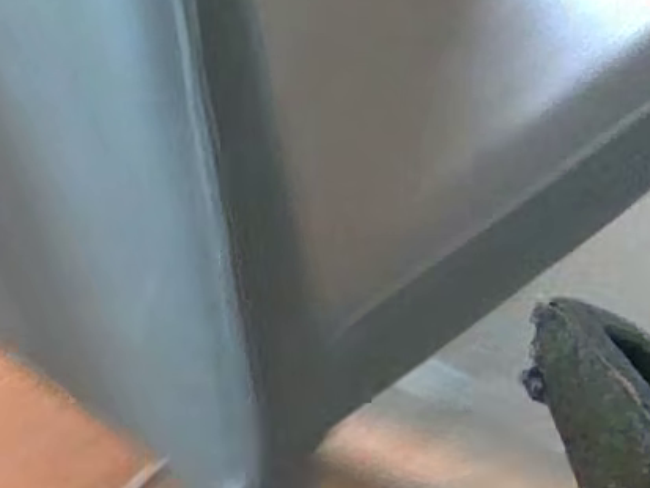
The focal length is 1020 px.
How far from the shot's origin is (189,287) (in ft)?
0.925

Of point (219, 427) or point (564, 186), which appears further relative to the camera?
point (564, 186)

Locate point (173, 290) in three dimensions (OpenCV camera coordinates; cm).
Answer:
(-4.2, 1.3, 28.6)

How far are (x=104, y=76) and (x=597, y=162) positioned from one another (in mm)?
235

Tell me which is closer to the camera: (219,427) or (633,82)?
(219,427)

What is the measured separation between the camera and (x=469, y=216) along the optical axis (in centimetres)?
38.8

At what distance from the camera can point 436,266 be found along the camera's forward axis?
1.204 ft

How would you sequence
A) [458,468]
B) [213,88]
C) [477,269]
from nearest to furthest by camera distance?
[213,88] → [477,269] → [458,468]

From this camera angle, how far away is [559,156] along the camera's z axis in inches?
16.67

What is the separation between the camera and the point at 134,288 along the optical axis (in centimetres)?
29.7

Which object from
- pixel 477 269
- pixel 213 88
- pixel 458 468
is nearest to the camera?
pixel 213 88

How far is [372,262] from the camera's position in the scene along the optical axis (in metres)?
0.363

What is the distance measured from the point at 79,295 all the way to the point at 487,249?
15.1 cm

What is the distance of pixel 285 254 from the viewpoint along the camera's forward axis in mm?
296

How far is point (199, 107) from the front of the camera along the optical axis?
0.842 feet

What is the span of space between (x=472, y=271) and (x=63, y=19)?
189 millimetres

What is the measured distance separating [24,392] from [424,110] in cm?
83.5

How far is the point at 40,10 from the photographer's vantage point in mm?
260

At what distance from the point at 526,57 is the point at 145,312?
0.258 metres

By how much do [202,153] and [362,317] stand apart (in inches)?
3.99

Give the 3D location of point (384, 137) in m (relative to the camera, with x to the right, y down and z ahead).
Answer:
(0.022, -0.041, 0.435)

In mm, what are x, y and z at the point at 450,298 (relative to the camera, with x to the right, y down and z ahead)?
(43, 20, 383)
